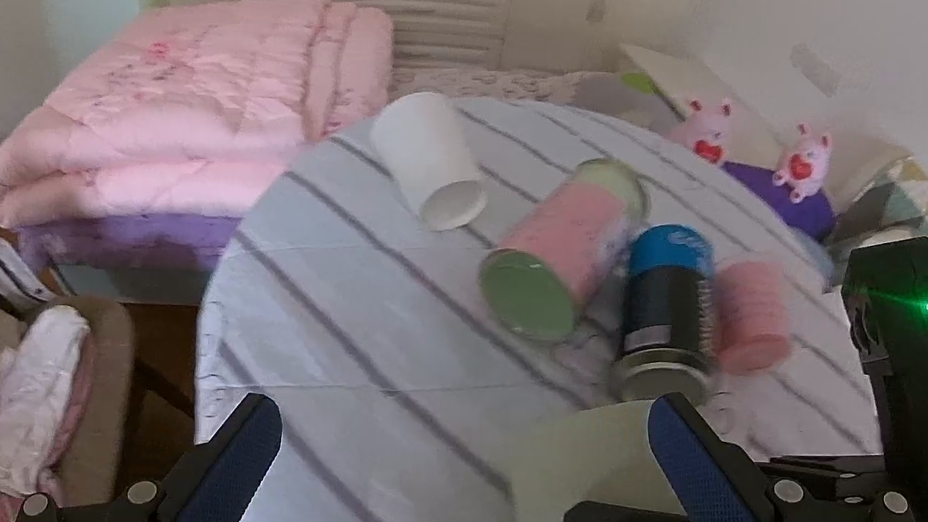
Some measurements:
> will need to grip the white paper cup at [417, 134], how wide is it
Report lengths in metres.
about 0.056 metres
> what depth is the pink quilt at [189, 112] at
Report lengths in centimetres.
about 66.7 centimetres
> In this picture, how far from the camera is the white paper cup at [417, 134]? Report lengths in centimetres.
about 30.1 centimetres
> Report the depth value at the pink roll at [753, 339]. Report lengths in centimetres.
about 23.7 centimetres
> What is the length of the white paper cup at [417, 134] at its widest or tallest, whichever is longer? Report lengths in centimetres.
about 10.4 centimetres
